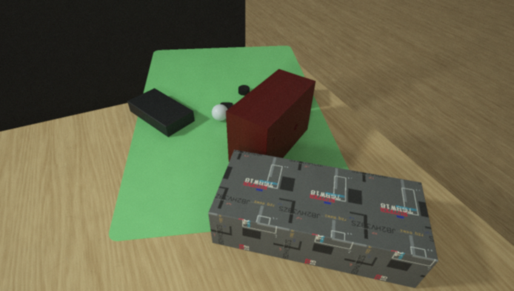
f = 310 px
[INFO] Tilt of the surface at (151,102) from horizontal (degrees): 0
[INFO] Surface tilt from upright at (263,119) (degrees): 90
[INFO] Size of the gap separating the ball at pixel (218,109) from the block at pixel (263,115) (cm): 7
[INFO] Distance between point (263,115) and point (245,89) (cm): 24
